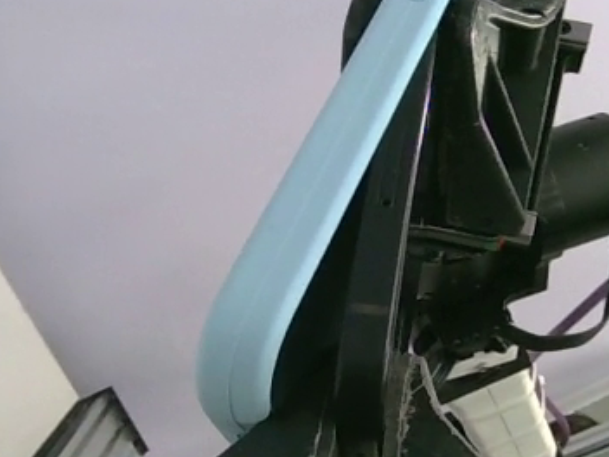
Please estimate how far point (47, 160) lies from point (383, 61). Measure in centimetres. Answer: approx. 70.0 cm
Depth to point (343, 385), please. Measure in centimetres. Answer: approx. 10.2 cm
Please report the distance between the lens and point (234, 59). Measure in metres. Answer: approx. 0.742 m
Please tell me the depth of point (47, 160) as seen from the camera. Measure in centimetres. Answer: approx. 76.4 cm
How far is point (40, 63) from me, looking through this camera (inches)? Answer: approx. 29.3 in
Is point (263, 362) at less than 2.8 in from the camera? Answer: no
